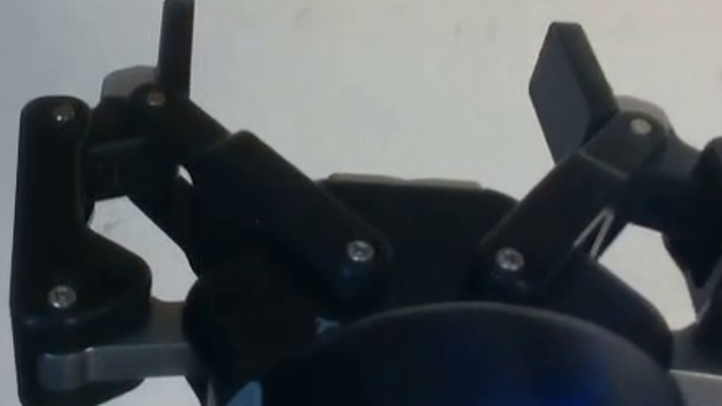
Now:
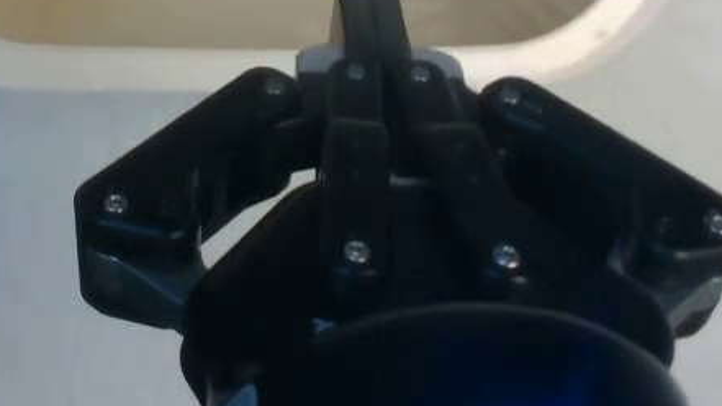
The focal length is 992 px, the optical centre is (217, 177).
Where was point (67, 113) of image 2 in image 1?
out of view
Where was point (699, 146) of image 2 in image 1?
out of view
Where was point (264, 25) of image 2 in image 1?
out of view
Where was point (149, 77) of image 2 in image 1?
out of view
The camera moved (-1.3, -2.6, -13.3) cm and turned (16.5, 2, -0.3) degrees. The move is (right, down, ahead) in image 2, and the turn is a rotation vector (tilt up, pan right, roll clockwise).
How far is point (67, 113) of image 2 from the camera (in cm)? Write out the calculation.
In image 1: out of view, so can't triangulate
Estimated depth ≈ 59.6 cm
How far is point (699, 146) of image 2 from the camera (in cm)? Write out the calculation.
In image 1: out of view, so can't triangulate
Estimated depth ≈ 61.0 cm
